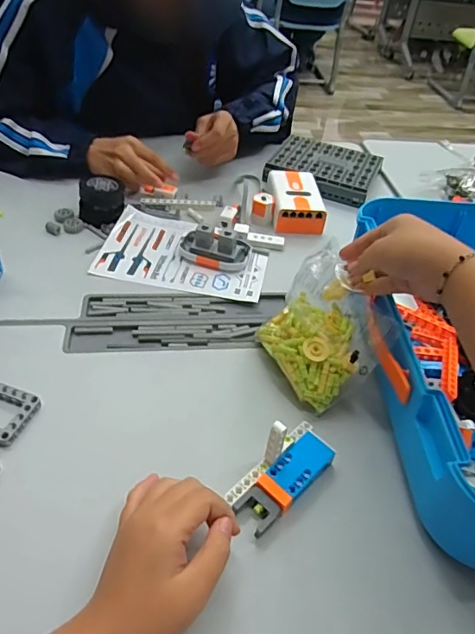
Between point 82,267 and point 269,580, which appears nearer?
point 269,580

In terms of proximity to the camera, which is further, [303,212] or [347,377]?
[303,212]

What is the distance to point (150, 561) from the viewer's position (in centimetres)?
30.0

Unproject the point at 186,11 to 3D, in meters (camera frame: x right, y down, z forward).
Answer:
(-0.079, -0.479, 0.767)

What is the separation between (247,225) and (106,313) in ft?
0.776

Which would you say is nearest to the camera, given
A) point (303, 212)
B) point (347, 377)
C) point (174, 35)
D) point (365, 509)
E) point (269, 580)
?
point (269, 580)

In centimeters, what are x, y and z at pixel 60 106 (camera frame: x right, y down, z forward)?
(-27.6, -32.9, 76.5)

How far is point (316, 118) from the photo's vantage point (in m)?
2.618

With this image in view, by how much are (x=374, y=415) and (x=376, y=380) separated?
1.38 inches

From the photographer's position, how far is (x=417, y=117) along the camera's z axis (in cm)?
251.2

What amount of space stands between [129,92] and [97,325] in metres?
0.476

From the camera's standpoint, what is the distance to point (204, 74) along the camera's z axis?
2.810 feet

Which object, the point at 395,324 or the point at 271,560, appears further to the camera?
the point at 395,324

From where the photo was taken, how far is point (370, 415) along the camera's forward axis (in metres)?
0.465

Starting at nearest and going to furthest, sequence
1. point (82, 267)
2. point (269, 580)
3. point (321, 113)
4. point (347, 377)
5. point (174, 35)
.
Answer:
point (269, 580) < point (347, 377) < point (82, 267) < point (174, 35) < point (321, 113)

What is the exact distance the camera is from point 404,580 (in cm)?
37.1

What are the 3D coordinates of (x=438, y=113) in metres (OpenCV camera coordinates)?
(1.044, -1.057, 2.544)

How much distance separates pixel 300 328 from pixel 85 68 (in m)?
0.553

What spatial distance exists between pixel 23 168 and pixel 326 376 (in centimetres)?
55.2

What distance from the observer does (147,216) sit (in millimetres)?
672

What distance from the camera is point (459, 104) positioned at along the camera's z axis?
253.4 centimetres

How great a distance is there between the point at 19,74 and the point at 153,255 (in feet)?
1.130

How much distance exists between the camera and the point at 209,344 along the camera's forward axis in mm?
520
